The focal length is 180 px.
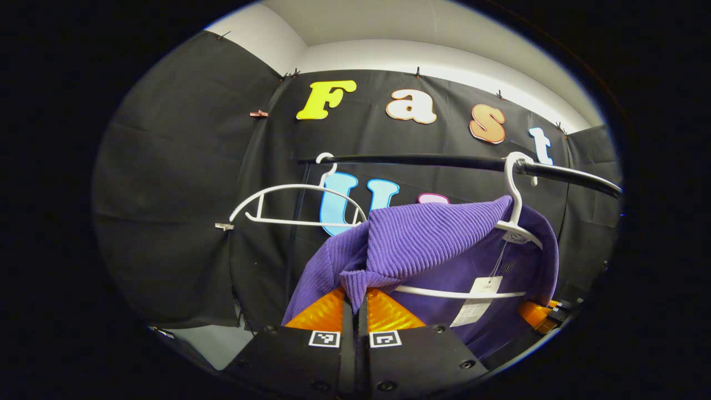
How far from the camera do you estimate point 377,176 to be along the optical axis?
68.5cm

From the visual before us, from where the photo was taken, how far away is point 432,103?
0.64 m

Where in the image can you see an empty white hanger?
[294, 203]

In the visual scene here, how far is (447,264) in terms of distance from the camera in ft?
0.50

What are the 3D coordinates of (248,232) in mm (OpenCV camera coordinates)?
(-611, 183, 868)

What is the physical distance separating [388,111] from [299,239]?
0.76 metres

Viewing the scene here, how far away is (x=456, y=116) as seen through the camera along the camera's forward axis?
0.61 meters

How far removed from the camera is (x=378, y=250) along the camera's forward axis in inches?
4.82

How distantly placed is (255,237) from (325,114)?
820 mm

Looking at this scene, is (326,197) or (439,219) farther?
(326,197)

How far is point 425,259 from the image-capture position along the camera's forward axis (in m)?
0.11

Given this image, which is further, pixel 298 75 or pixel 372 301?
pixel 298 75

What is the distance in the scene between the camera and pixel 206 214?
64.6 centimetres

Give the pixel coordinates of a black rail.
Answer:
(444, 162)

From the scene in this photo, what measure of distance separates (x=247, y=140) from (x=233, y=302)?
1.13 m

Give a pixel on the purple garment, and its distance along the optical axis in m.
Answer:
(433, 244), 0.116 m

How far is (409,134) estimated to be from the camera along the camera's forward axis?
0.66m

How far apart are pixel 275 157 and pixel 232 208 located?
0.40 m

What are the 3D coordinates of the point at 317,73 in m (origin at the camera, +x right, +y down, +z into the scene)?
(-0.238, -0.914, 0.793)

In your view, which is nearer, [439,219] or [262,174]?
[439,219]
